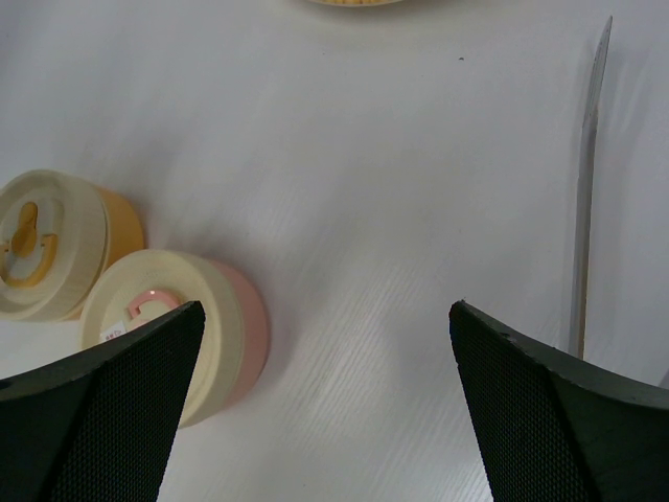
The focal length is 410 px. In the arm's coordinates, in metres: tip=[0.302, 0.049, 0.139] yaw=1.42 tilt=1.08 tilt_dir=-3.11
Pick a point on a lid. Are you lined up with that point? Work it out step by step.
Lid: at (52, 211)
Spot straight below the gripper: (388, 318)
Gap right in the image ≈ -0.235 m
Gap up in the image ≈ 0.076 m
Image right, in the arm's axes = (cos(yaw), sin(yaw)) = (cos(1.42), sin(1.42)) = (0.150, 0.989)
Image up, in the arm's axes = (-sin(yaw), cos(yaw)) = (-0.989, 0.150)
Move = gap right × image right + gap up × image up = -0.235 × (0.150, 0.989) + 0.076 × (-0.989, 0.150) = (-0.110, -0.221) m
New position = tip + move = (0.302, 0.049) + (-0.110, -0.221) = (0.192, -0.172) m
Distance to move = √((-0.110)² + (-0.221)²) = 0.247 m
Lined up (within 0.02 m)? 0.247 ≥ 0.02, so no
